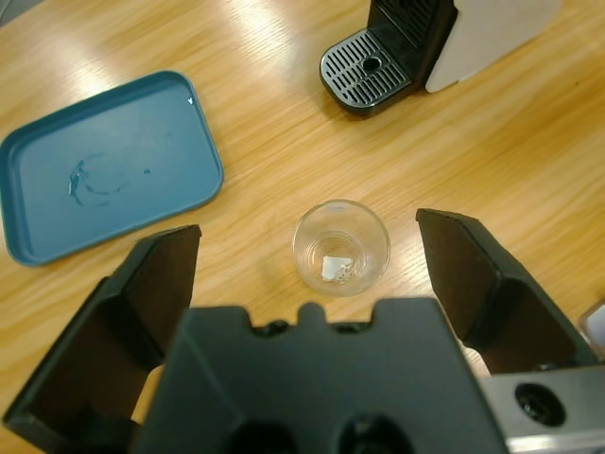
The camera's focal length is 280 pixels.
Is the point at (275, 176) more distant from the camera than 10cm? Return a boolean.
True

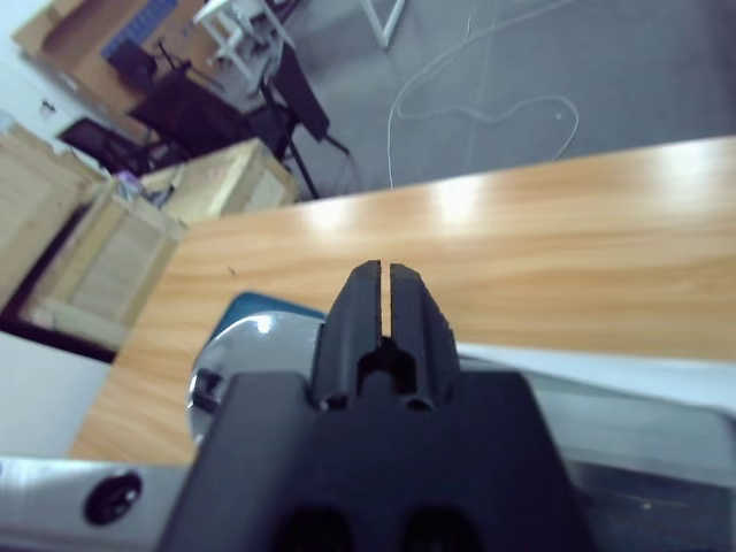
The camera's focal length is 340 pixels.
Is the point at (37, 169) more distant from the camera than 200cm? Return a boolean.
False

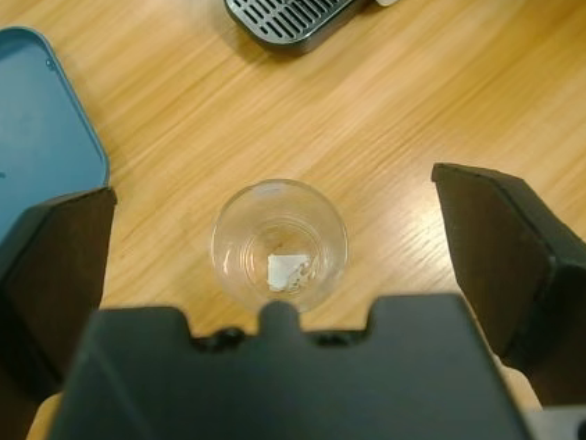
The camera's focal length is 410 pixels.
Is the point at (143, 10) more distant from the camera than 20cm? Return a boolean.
True

